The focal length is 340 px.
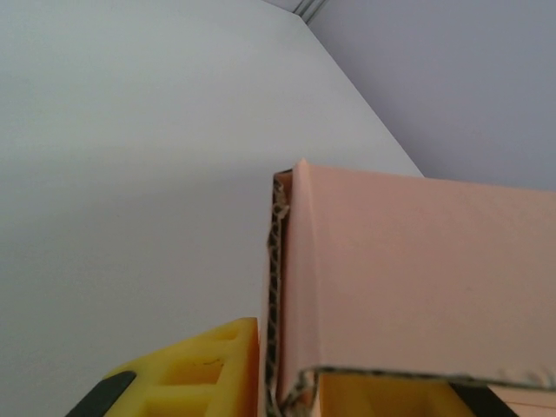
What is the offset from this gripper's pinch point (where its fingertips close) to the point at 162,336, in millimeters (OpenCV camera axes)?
(-57, 28, 72)

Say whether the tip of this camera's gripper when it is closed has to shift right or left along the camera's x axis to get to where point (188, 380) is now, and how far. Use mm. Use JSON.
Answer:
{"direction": "left", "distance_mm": 21}

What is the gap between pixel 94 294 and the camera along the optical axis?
0.510ft

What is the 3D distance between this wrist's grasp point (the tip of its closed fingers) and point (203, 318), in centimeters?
10.4

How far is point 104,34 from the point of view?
259 mm

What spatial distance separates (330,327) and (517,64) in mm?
684

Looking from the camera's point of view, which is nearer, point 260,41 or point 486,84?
point 260,41

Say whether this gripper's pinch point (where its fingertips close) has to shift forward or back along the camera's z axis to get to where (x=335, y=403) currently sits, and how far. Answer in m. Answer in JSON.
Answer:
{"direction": "back", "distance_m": 0.037}

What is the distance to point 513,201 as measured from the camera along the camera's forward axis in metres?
0.088

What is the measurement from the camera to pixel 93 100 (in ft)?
0.710

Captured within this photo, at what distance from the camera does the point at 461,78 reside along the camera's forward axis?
1.971 ft

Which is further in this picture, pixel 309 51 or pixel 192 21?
pixel 309 51

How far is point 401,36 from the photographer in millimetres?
638

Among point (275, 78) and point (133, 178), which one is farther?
point (275, 78)

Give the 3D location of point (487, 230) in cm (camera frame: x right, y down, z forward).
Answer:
(4.9, 0.5, 7.8)

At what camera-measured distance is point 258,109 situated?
13.97 inches

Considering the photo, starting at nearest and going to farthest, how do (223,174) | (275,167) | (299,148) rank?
(223,174), (275,167), (299,148)

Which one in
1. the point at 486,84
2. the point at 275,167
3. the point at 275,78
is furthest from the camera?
the point at 486,84

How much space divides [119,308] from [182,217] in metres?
0.070

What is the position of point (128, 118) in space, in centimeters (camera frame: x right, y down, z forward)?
(-9.9, -6.0, 22.8)

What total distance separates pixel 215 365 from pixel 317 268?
0.030 m

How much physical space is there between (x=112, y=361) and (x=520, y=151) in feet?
2.207

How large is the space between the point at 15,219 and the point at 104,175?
0.052 metres

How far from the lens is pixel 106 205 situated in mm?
184

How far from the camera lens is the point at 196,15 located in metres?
0.380

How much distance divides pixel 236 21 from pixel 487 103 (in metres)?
0.449

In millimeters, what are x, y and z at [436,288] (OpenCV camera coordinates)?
(30, 15, 64)
